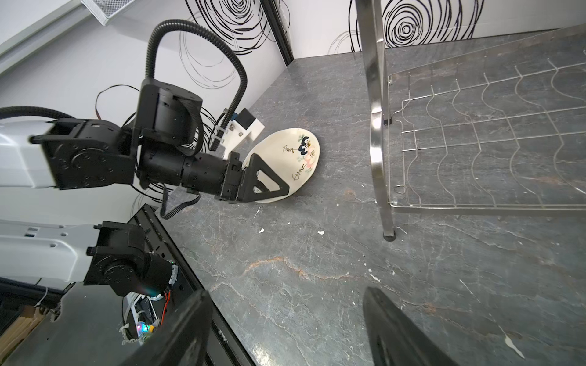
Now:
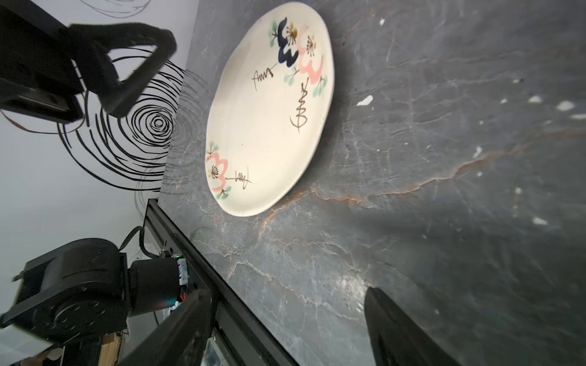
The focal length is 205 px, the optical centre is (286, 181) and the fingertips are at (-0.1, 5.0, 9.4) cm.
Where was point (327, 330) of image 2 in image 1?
[267, 331]
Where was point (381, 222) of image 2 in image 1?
[309, 287]
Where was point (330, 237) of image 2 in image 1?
[285, 286]
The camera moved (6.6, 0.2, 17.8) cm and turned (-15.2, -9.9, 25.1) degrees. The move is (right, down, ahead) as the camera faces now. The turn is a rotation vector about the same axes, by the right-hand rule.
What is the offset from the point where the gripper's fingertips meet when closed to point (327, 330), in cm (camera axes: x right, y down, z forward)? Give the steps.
Match in image 1: (267, 331)
Lens distortion: small, but non-square pixels can throw off triangulation
Depth ≈ 14.1 cm
Right of the camera ≈ 2.9 cm
Down from the camera ≈ 9.6 cm
From the fingertips = (right, down, depth) - fingertips = (2.9, 9.6, 14.1) - (-0.1, 5.0, 9.4) = (3.0, 4.6, 4.7) cm
If I closed now, would that point be between the fingertips? no
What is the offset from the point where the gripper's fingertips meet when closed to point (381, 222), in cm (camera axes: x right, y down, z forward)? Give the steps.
Match in image 1: (309, 287)
Lens distortion: small, but non-square pixels can throw off triangulation
Depth ≈ 12.6 cm
Right of the camera = (x - centre x) × depth / focal length = (381 - 286) × 12.6 / 205 = 5.8 cm
Down from the camera = (y - centre y) × depth / focal length = (222 - 181) × 12.6 / 205 = 2.5 cm
From the fingertips = (right, down, depth) - fingertips = (5.8, 2.5, 12.6) - (-0.1, 5.0, 9.4) = (5.9, -2.5, 3.2) cm
If I closed now, would that point be between the fingertips? no
